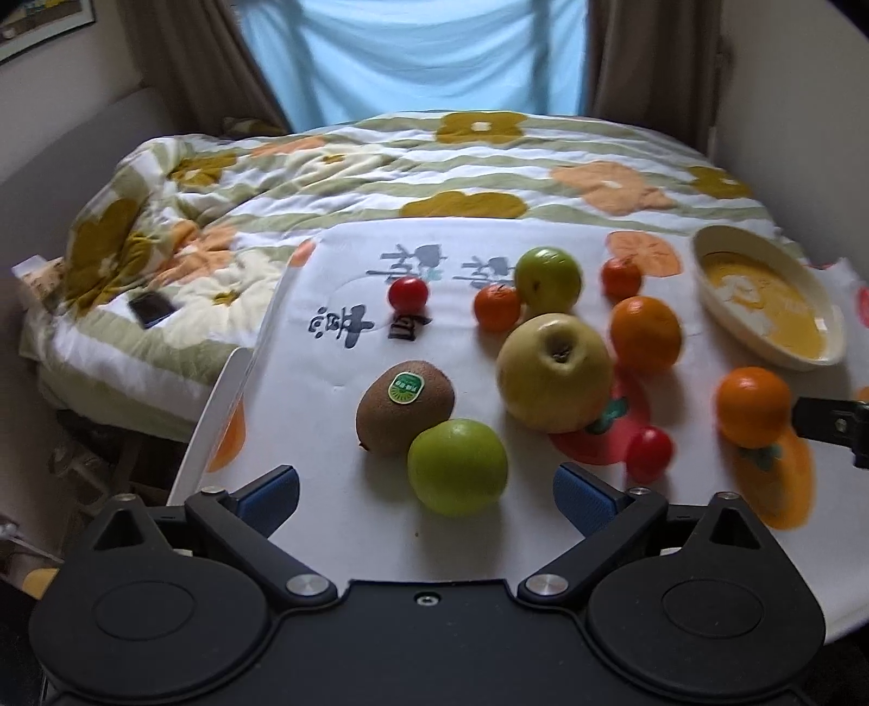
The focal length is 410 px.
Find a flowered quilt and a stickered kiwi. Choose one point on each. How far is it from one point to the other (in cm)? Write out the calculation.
Flowered quilt: at (435, 163), depth ≈ 91.5 cm
Stickered kiwi: at (405, 408), depth ≈ 22.5 cm
Difference in the image plane ≈ 55.1 cm
Depth difference = 91.5 - 22.5 = 69.0 cm
Total distance = sqrt(difference in the image plane^2 + depth difference^2) = sqrt(55.1^2 + 69.0^2) = 88.3 cm
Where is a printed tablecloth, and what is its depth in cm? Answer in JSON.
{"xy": [326, 435], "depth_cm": 25.9}
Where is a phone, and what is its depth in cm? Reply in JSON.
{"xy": [152, 308], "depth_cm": 67.1}
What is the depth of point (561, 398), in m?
0.21
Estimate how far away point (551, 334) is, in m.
0.22
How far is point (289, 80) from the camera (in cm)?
123.7
